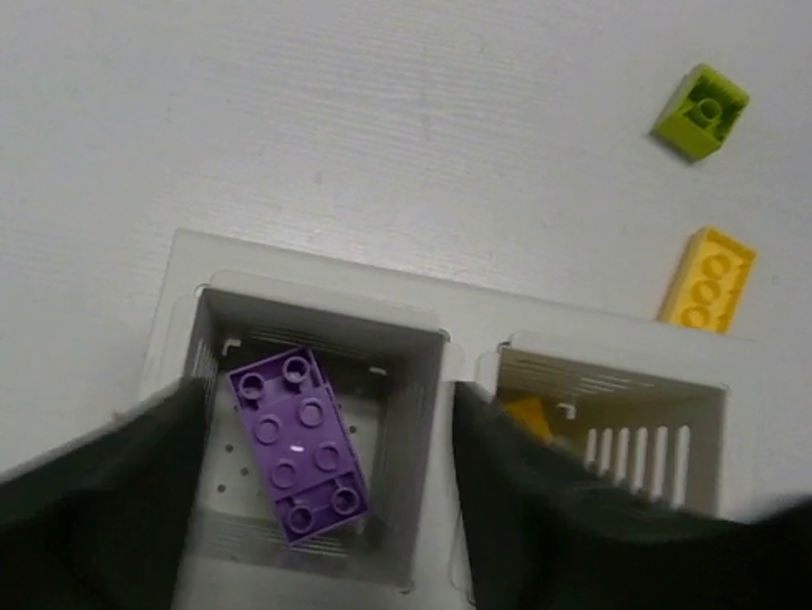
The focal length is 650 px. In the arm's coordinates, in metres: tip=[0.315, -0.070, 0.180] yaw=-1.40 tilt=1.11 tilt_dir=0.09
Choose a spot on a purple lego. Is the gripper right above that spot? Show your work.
Purple lego: pixel (287, 405)
Going straight down, the gripper lands at: (301, 419)
Gap right in the picture ≈ -0.005 m
Gap up in the picture ≈ 0.005 m
Picture right, in the arm's axes = (cos(yaw), sin(yaw)) = (cos(-1.40), sin(-1.40)) = (0.170, -0.985)
Picture up, in the arm's axes = (-sin(yaw), cos(yaw)) = (0.985, 0.170)
Move = gap right × picture right + gap up × picture up = -0.005 × (0.170, -0.985) + 0.005 × (0.985, 0.170) = (0.004, 0.006) m
Target = tip + move = (0.315, -0.070) + (0.004, 0.006) = (0.319, -0.064) m
Length of the move = √(0.004² + 0.006²) = 0.007 m
Lined up (within 0.02 m)? 0.007 < 0.02, so yes
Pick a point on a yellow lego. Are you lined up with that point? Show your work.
Yellow lego: pixel (715, 269)
Going straight down, the gripper lands at: (301, 419)
Gap right in the picture ≈ 0.222 m
Gap up in the picture ≈ 0.086 m
Picture right, in the arm's axes = (cos(yaw), sin(yaw)) = (cos(-1.40), sin(-1.40)) = (0.170, -0.985)
Picture up, in the arm's axes = (-sin(yaw), cos(yaw)) = (0.985, 0.170)
Move = gap right × picture right + gap up × picture up = 0.222 × (0.170, -0.985) + 0.086 × (0.985, 0.170) = (0.122, -0.204) m
Target = tip + move = (0.315, -0.070) + (0.122, -0.204) = (0.437, -0.274) m
Length of the move = √(0.122² + (-0.204)²) = 0.238 m
Lined up (within 0.02 m)? 0.238 ≥ 0.02, so no
